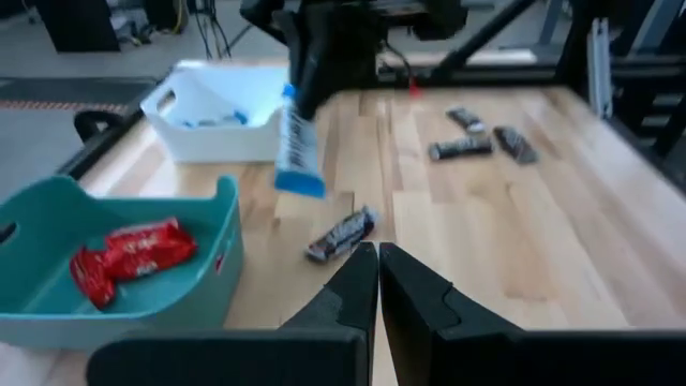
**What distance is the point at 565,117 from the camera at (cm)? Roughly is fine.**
52 cm

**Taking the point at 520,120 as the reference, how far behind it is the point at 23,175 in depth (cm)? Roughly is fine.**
144 cm

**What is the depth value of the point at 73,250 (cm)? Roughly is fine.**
34 cm

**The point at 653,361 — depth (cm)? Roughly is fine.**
4 cm

